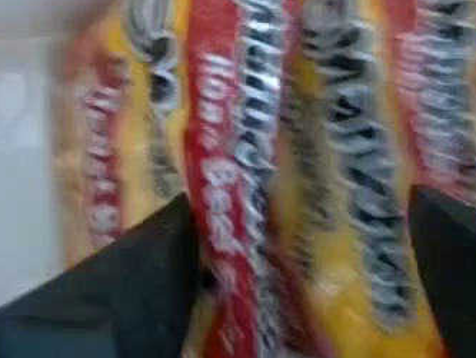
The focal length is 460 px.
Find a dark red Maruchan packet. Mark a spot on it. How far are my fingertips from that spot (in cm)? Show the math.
Where the fingertips would meet: at (301, 216), depth: about 10.9 cm
Dark red Maruchan packet: at (243, 3), depth: about 9.5 cm
Ahead = object depth - fingertip depth = 9.5 - 10.9 = -1.4 cm
Right of the fingertips: about -1.3 cm
Down from the fingertips: about -4.6 cm
Total distance = sqrt(ahead^2 + right^2 + down^2) = sqrt((-1.4)^2 + (-1.3)^2 + (-4.6)^2) = 5.0 cm
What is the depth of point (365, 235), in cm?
11.7
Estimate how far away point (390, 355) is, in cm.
11.9
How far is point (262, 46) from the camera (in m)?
0.10
